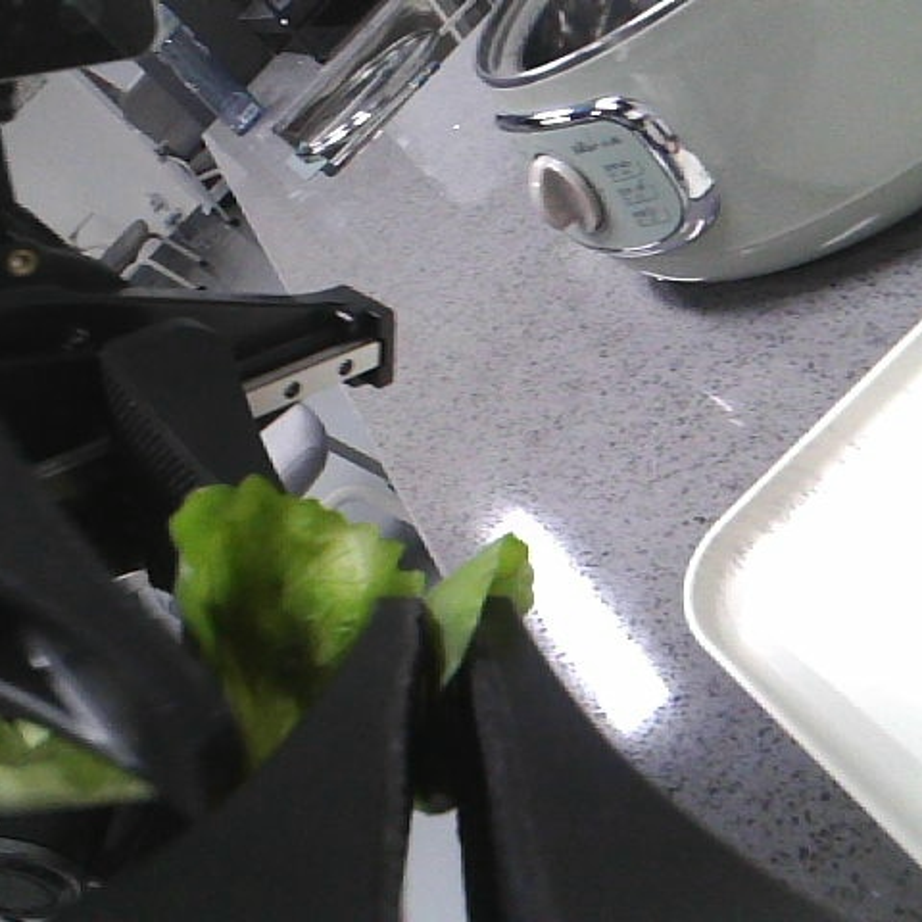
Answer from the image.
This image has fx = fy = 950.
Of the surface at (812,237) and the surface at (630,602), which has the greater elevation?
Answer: The surface at (812,237).
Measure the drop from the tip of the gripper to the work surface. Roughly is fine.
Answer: Roughly 168 mm.
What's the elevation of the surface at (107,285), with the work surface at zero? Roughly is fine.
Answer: Roughly 215 mm.
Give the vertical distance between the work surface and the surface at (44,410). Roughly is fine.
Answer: Roughly 208 mm.
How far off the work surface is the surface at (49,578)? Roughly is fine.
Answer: Roughly 204 mm.
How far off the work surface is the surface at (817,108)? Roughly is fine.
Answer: Roughly 81 mm.
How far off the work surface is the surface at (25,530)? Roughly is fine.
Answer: Roughly 209 mm.
